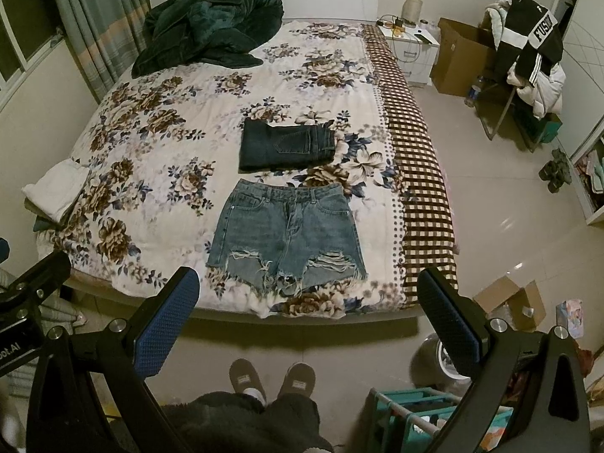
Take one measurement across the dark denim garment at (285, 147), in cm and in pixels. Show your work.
True size ≈ 34.2 cm
Edges: (241, 144), (334, 152)
Apparent size = √((334 − 241)² + (152 − 144)²) = 93 px
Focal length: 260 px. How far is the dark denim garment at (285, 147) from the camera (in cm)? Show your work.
Distance = focal length × true size ÷ apparent size = 260 × 34.2 ÷ 93 = 95.6 cm
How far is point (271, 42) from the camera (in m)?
1.476
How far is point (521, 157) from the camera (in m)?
1.633
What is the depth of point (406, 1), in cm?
159.0
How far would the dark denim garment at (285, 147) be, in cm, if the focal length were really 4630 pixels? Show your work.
Distance = focal length × true size ÷ apparent size = 4630 × 34.2 ÷ 93 = 1702.6 cm
